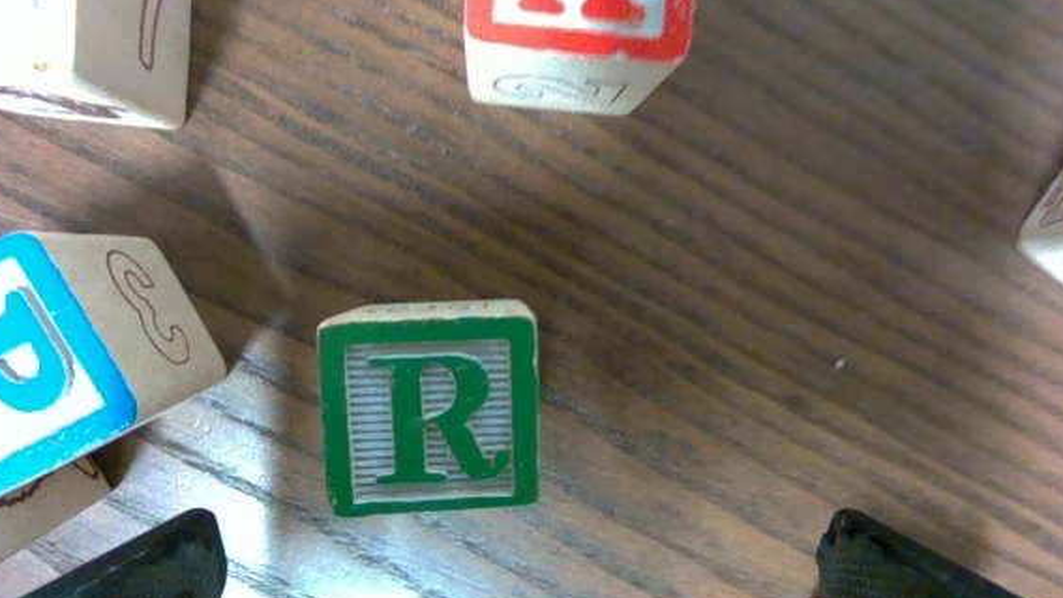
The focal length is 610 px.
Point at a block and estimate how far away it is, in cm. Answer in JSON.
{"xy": [426, 362], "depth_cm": 8.2}
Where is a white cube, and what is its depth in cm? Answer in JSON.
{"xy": [64, 57], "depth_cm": 7.6}
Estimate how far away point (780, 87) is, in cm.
11.1
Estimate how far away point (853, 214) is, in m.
0.115
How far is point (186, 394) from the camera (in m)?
0.096
